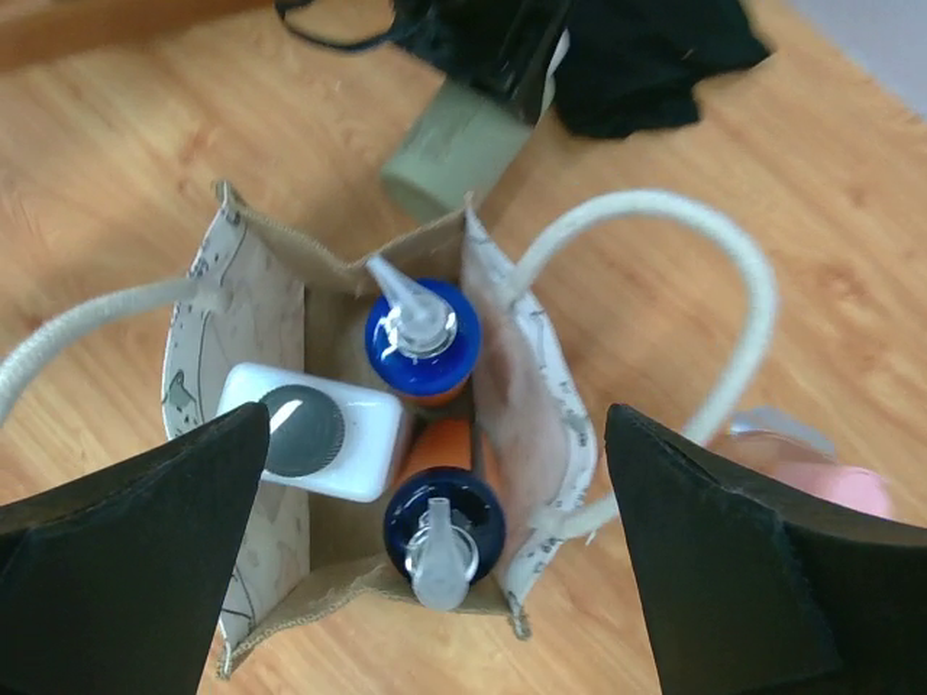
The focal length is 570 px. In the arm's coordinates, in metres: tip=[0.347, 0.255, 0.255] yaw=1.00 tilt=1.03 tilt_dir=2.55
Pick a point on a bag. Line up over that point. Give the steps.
Bag: at (265, 297)
Spot straight below the gripper: (433, 428)
Error right in the picture ~ -0.099 m
Error up in the picture ~ 0.074 m
Picture right, in the arm's axes = (cos(yaw), sin(yaw)) = (cos(1.00), sin(1.00)) = (0.540, 0.841)
Picture up, in the arm's axes = (-sin(yaw), cos(yaw)) = (-0.841, 0.540)
Move = error right * picture right + error up * picture up = -0.099 * (0.540, 0.841) + 0.074 * (-0.841, 0.540) = (-0.116, -0.043) m
New position = tip + move = (0.347, 0.255) + (-0.116, -0.043) = (0.231, 0.212) m
Length of the move = sqrt((-0.116)**2 + (-0.043)**2) = 0.124 m
Lined up to begin with (within 0.02 m)? 0.124 >= 0.02, so no
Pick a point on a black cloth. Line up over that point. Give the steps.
Black cloth: at (639, 54)
Spot straight below the gripper: (433, 428)
Error right in the picture ~ 0.144 m
Error up in the picture ~ 0.263 m
Picture right, in the arm's axes = (cos(yaw), sin(yaw)) = (cos(1.00), sin(1.00)) = (0.540, 0.841)
Picture up, in the arm's axes = (-sin(yaw), cos(yaw)) = (-0.841, 0.540)
Move = error right * picture right + error up * picture up = 0.144 * (0.540, 0.841) + 0.263 * (-0.841, 0.540) = (-0.143, 0.263) m
New position = tip + move = (0.347, 0.255) + (-0.143, 0.263) = (0.204, 0.518) m
Length of the move = sqrt((-0.143)**2 + 0.263**2) = 0.299 m
Lined up to begin with (within 0.02 m)? 0.299 >= 0.02, so no
